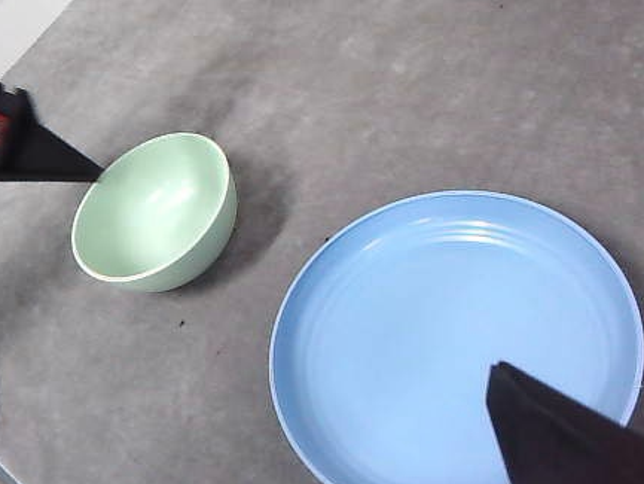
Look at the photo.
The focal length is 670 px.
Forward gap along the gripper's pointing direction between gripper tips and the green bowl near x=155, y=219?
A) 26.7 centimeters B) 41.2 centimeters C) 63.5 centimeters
B)
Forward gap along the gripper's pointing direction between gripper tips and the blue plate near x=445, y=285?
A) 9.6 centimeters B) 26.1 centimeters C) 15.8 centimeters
B)
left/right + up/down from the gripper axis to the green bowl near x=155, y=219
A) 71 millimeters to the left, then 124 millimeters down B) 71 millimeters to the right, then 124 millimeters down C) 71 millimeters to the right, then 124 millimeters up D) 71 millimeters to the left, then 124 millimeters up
A)
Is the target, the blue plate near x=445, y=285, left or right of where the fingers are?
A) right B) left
A)
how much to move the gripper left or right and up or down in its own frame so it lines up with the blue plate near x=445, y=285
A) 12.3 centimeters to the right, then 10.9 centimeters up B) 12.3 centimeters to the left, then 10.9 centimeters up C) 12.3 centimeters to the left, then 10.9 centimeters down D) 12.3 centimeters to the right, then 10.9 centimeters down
D)
